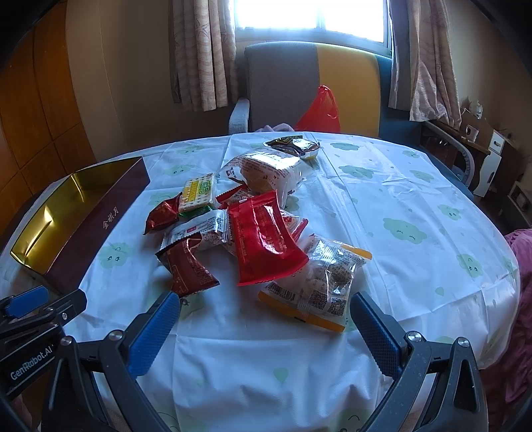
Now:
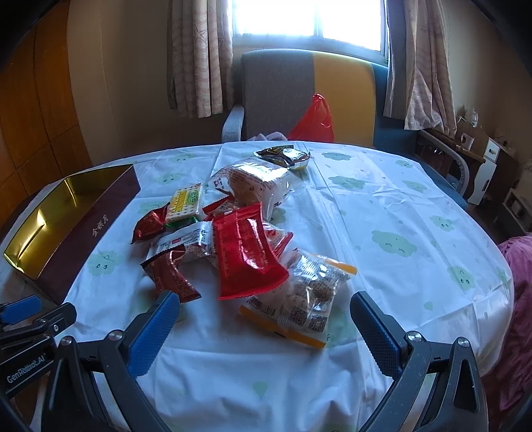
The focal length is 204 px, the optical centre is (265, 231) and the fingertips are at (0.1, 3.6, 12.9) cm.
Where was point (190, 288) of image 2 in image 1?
[208, 276]
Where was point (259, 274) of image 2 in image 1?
[278, 259]
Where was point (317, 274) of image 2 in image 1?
[335, 258]
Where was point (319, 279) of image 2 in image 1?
[337, 263]
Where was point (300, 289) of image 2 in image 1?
[319, 273]
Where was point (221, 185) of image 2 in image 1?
[233, 174]
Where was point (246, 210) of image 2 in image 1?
[262, 197]
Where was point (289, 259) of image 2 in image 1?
[306, 244]
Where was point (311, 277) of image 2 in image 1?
[330, 261]
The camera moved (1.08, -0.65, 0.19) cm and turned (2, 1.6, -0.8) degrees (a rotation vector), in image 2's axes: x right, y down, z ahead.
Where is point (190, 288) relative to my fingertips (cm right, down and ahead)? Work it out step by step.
In image 1: (208, 276)
Lens distortion: too large to triangulate
Depth ≈ 16.7 cm
Right of the camera ≈ -6.6 cm
Down from the camera ≈ 5.1 cm
From the fingertips = (right, down, depth) − fingertips = (-6.6, 5.1, 16.7) − (0.1, 3.6, 12.9) = (-6.7, 1.5, 3.8) cm
Is that point where the fingertips would close? no
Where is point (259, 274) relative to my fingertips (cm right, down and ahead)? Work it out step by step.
In image 1: (278, 259)
Lens distortion: small
Without the rotation = (278, 259) rotated by (-2, -1.6, 0.8) degrees = (272, 266)
Disparity in x = 272 − 259 = 13 px
Pixels from centre = 272 − 265 = 7 px
Depth = (focal length × move right − pixels from centre × move ahead) ÷ disparity = (204 × 1.08 − 7 × 0.19) ÷ 13 = (220.32 − 1.33) ÷ 13 = 218.99 ÷ 13 = 16.8 cm
Right of the camera = (x − centre x) × depth ÷ focal length = (259 − 265) × 16.8 ÷ 204 = -0.5 cm
Down from the camera = (y − centre y) × depth ÷ focal length = (274 − 231) × 16.8 ÷ 204 = 3.5 cm
From the fingertips = (right, down, depth) − fingertips = (-0.5, 3.5, 16.8) − (0.1, 3.6, 12.9) = (-0.6, -0.1, 3.9) cm
Is that point where the fingertips would close? no
